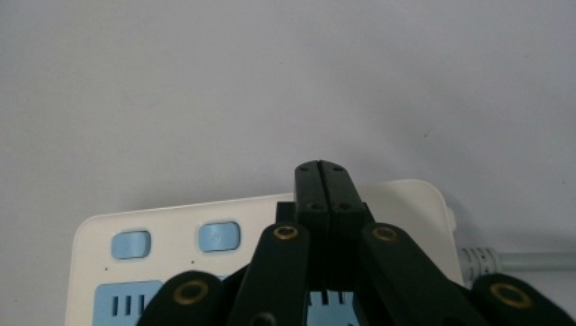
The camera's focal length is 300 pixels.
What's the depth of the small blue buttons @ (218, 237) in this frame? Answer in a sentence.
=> The distance between the lens and the small blue buttons @ (218, 237) is 124 mm.
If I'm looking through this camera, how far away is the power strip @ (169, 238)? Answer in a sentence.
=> From where the picture was taken, the power strip @ (169, 238) is about 128 mm away.
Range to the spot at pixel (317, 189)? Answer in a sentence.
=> The range from the camera to the spot at pixel (317, 189) is 83 mm.
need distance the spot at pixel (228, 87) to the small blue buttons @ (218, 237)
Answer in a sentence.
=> The straight-line distance between the spot at pixel (228, 87) and the small blue buttons @ (218, 237) is 90 mm.
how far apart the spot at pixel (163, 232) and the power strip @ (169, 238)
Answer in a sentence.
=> A straight line from the spot at pixel (163, 232) to the power strip @ (169, 238) would be 4 mm long.
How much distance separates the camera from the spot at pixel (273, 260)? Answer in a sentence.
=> The distance from the camera to the spot at pixel (273, 260) is 60 mm.
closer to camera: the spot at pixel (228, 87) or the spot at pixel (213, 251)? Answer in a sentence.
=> In the depth comparison of the spot at pixel (228, 87) and the spot at pixel (213, 251), the closer one is the spot at pixel (213, 251).
